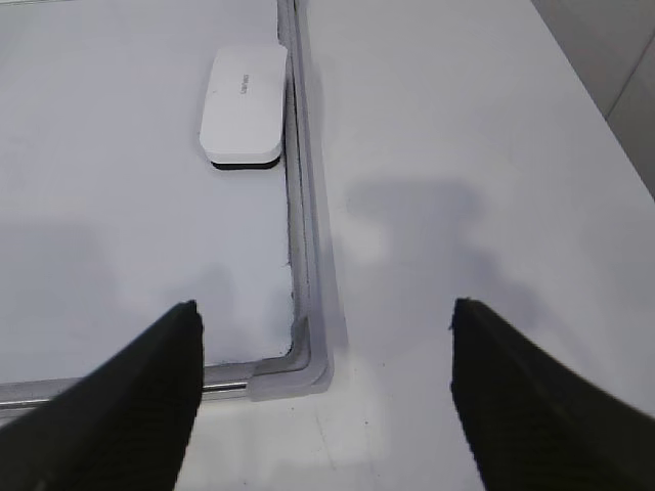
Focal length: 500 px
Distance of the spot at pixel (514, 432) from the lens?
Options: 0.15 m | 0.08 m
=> 0.08 m
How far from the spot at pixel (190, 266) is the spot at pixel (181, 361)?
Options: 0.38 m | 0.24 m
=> 0.24 m
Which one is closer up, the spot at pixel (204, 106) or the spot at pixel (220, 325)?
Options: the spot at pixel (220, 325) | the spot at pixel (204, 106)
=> the spot at pixel (220, 325)
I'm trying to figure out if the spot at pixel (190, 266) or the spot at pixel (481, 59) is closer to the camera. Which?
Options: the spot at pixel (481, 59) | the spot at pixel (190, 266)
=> the spot at pixel (190, 266)
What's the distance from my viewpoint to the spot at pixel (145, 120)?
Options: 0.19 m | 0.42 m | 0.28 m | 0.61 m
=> 0.42 m
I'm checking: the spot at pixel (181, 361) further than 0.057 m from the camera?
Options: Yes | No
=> Yes
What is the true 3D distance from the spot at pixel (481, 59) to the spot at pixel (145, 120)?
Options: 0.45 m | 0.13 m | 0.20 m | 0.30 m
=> 0.30 m
